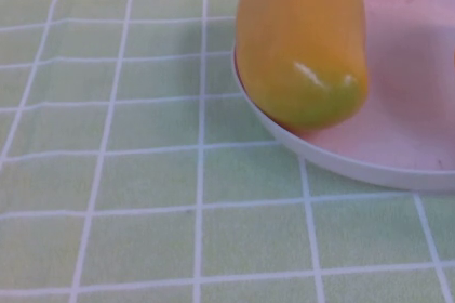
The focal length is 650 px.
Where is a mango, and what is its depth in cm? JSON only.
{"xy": [299, 50], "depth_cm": 28.1}
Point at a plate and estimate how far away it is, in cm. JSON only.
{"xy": [417, 136], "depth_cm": 31.8}
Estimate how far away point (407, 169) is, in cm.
29.9
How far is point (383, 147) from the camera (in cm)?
31.3
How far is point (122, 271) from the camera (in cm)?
26.7
